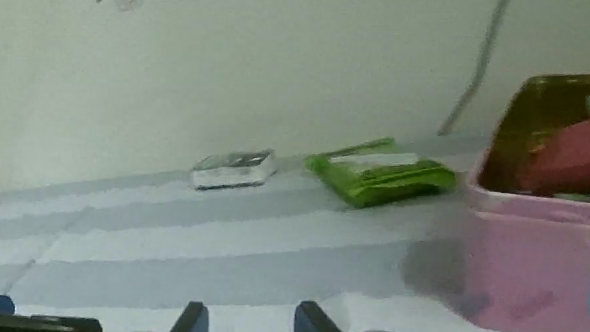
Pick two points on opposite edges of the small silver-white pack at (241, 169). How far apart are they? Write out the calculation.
True span ≈ 8.6 cm
Endpoints: (189, 175), (276, 166)
Span in the image = √((276 - 189)² + (175 - 166)²) = 87 px
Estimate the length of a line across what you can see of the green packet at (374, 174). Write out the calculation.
True span ≈ 9.6 cm
Endpoints: (324, 185), (437, 161)
Span in the image = √((437 - 324)² + (185 - 161)²) = 116 px
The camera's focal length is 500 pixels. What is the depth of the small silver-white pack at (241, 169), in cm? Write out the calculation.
Depth = focal length · true span / span in the image = 500 · 8.6 / 87 = 49.4 cm
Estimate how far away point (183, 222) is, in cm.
41.6
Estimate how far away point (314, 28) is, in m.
0.50
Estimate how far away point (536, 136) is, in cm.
40.9
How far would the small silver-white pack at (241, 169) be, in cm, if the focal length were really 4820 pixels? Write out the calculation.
Depth = focal length · true span / span in the image = 4820 · 8.6 / 87 = 476.5 cm
